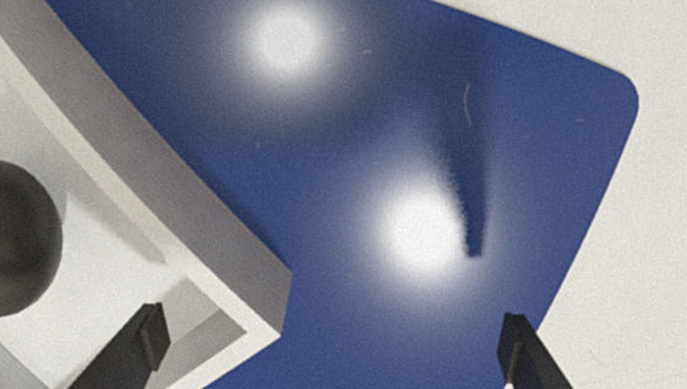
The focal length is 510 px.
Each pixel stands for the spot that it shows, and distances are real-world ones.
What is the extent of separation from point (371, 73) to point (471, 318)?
0.10 m

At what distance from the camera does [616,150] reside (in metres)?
0.17

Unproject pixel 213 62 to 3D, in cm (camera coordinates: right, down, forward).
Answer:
(-4.3, -4.3, 16.0)

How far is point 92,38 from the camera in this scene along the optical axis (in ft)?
0.52

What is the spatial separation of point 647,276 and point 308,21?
17.4 cm

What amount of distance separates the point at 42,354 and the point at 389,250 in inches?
6.80

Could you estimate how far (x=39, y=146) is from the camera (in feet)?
0.55

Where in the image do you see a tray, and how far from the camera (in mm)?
[106,263], 187 mm

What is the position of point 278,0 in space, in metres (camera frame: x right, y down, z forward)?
(-0.021, -0.061, 0.153)

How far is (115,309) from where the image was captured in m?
0.20

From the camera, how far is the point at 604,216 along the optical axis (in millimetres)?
181

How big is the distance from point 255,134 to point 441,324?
10.4 centimetres

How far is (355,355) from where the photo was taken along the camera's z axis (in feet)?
0.67

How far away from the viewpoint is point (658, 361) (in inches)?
8.30

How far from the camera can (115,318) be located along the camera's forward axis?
0.645 feet
